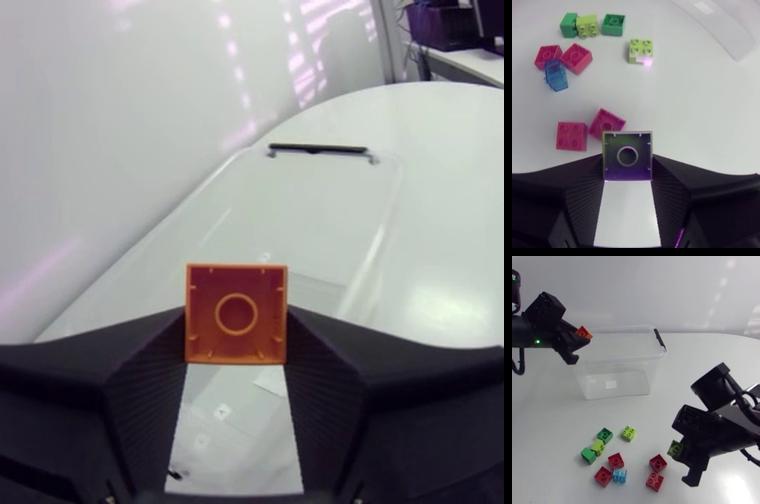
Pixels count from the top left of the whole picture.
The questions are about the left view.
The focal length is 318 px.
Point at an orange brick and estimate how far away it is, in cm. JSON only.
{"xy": [237, 311], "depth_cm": 9.7}
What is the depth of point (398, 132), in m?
0.600
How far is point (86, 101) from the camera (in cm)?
47.7
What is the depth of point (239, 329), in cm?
9.5
